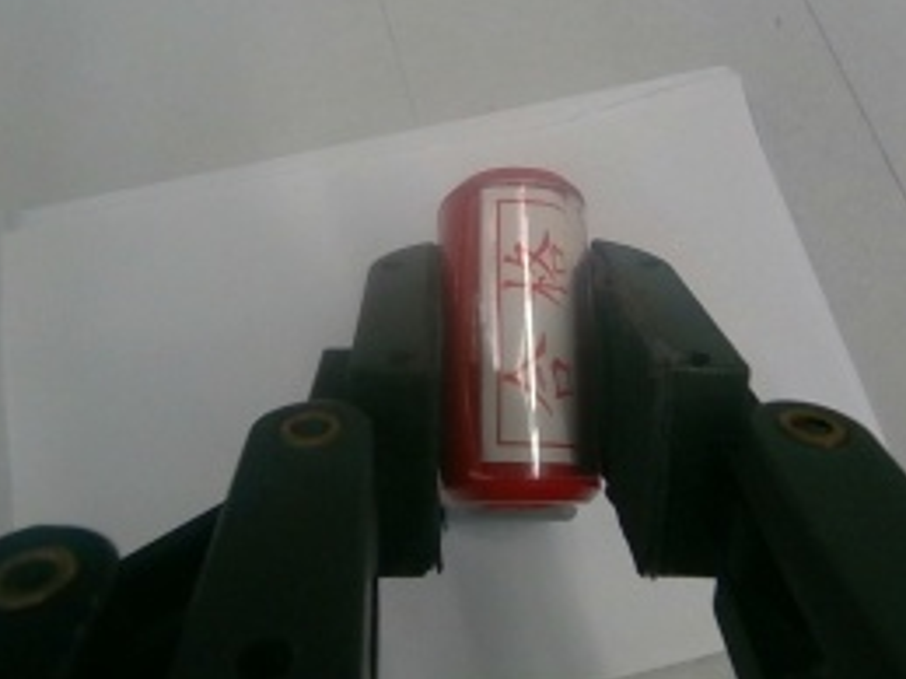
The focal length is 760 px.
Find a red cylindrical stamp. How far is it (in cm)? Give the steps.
Pixel: (512, 222)
Edge pixels: (515, 169), (519, 505)
Size in pixels = √((519 − 515)² + (505 − 169)²) = 336 px
Actual size ≈ 4.2 cm
Depth = focal length × actual size / size in pixels = 760 × 4.2 / 336 = 9.5 cm
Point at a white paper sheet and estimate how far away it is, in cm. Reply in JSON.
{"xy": [183, 281], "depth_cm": 14.5}
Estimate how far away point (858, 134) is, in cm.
15.7
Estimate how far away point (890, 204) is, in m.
0.152
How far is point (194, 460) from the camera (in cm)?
13.4
